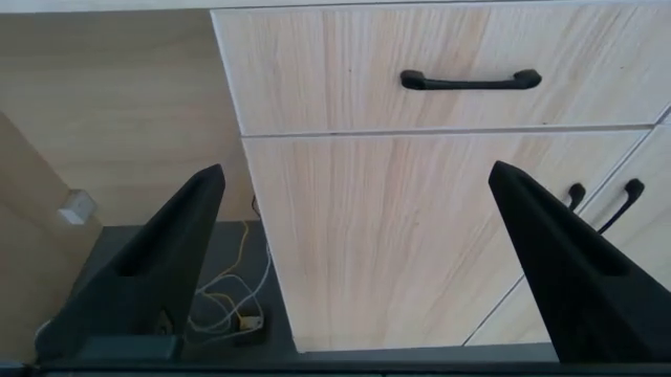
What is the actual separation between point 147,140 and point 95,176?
9.15 inches

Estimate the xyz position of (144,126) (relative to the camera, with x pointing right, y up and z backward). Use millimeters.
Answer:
(-491, 158, -876)

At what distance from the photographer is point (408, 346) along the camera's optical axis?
0.91m

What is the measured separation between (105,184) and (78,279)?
31.2cm

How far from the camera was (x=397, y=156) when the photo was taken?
0.42 metres

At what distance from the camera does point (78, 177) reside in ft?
3.26

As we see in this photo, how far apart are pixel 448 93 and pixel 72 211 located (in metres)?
1.14

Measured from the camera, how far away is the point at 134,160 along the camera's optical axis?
960 mm

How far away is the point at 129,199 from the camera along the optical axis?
1.08m

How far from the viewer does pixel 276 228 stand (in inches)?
19.91

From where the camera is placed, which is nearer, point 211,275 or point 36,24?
point 36,24

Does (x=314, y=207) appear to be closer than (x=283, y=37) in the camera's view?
No

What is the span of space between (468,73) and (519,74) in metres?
0.05

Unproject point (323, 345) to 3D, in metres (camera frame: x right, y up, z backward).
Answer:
(-0.030, -0.403, -0.874)

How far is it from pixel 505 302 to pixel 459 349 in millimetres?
259

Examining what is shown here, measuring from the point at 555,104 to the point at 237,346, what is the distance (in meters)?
0.93

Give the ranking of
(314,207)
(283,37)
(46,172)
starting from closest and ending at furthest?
(283,37)
(314,207)
(46,172)

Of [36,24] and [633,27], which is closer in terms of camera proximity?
[633,27]

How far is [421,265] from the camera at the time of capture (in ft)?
1.97

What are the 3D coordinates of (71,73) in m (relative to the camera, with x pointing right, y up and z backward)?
(-0.589, 0.255, -0.759)

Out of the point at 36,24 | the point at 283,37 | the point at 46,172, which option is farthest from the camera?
the point at 46,172

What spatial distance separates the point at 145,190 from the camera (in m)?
1.05

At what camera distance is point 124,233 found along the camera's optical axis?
113.7cm
